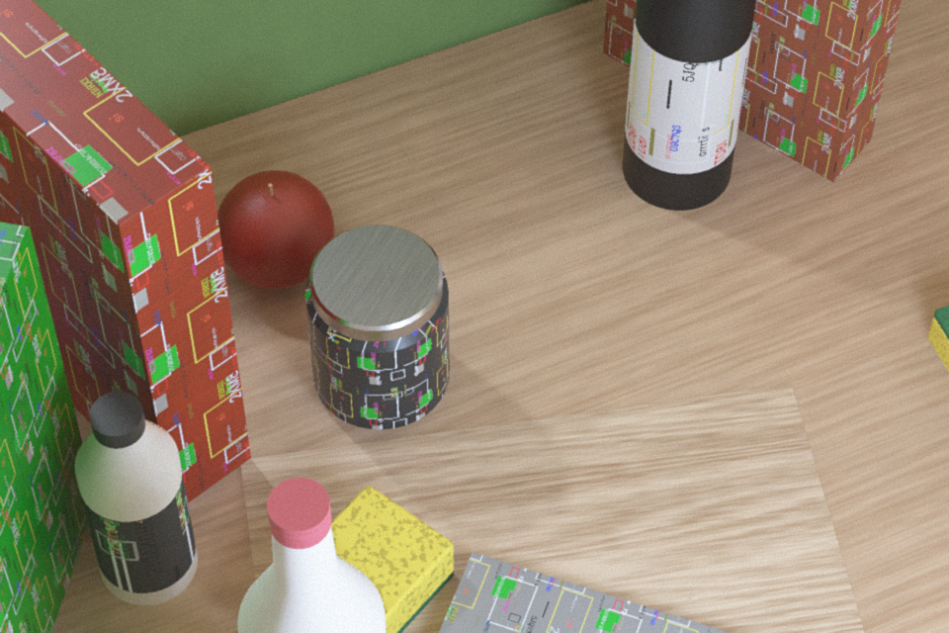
estimated 3D distance, the spot at pixel (310,631) to the jar near (379,326): 0.3 meters
lens-to-bottle near (135,502) distance: 1.3 meters
farther from viewpoint the spot at pixel (270,10) vs the spot at pixel (141,476): The spot at pixel (270,10)
est. distance the bottle near (135,502) to the spot at pixel (363,405): 0.2 meters
distance camera to the jar near (379,326): 1.4 meters
the spot at pixel (141,476) to the spot at pixel (270,10) dist: 0.4 meters
